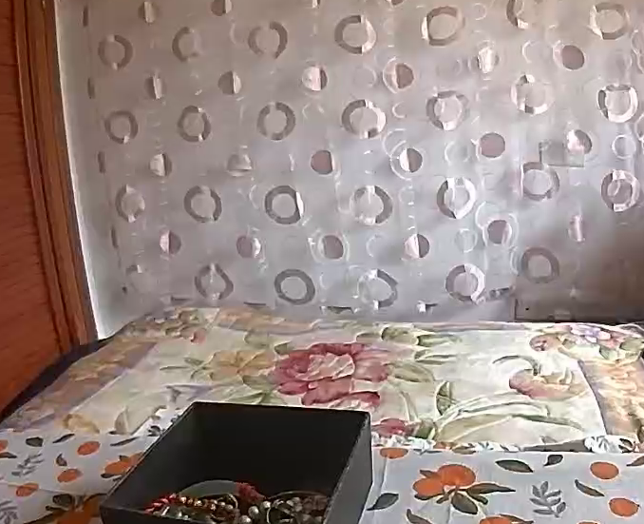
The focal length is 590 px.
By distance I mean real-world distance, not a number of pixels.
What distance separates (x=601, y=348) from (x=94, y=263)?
200.8 cm

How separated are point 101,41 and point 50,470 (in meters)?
2.212

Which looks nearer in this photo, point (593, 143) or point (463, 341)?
point (463, 341)

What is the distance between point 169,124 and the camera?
7.341 ft

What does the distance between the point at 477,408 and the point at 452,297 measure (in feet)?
3.922

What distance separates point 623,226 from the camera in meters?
1.978

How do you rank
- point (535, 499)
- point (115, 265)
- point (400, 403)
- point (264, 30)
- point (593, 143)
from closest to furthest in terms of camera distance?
point (535, 499) → point (400, 403) → point (593, 143) → point (264, 30) → point (115, 265)

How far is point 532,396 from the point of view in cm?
105.3

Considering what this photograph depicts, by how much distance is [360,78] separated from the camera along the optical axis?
2.085 metres

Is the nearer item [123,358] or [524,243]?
[123,358]

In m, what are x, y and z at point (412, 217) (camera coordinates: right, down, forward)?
(0.333, -0.172, 2.162)

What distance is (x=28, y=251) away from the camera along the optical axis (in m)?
1.297

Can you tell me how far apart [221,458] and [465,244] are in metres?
1.873

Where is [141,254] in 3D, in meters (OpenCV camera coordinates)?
(-0.748, -0.051, 2.369)

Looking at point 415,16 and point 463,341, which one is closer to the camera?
point 463,341

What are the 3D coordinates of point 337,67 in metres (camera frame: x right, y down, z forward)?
(0.059, -0.728, 2.090)

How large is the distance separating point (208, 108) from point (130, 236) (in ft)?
2.036

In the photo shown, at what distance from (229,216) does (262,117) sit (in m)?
0.409

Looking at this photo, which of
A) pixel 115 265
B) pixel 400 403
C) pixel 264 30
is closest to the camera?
pixel 400 403

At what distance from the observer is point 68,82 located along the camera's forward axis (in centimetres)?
226.1

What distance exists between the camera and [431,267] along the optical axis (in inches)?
86.13

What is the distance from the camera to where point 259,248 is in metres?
2.283

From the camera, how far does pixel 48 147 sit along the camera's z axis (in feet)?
4.482
